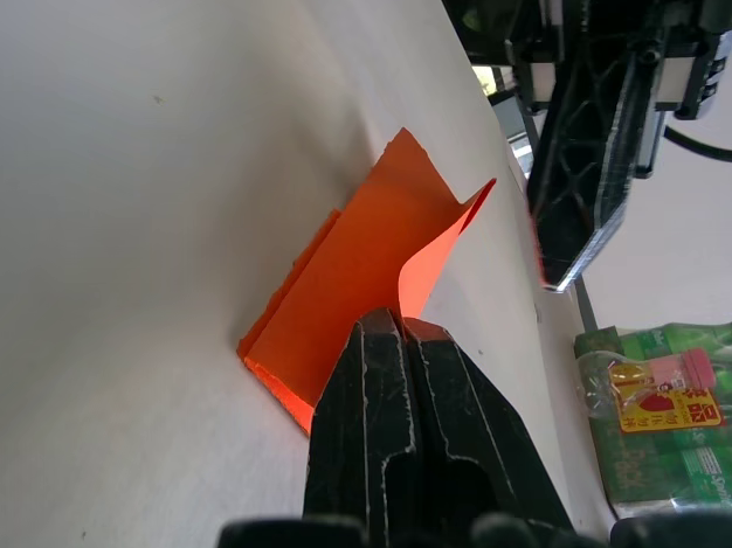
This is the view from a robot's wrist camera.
> What distance separates the spot at pixel 655,458 from the camera? Reply in plain English.
Around 38.0 centimetres.
> Report the depth value at the spot at pixel 262,349. Reply in plain English.
Estimated at 10.9 centimetres.
> Is it more than 7 centimetres from the camera to the spot at pixel 361,256?
yes
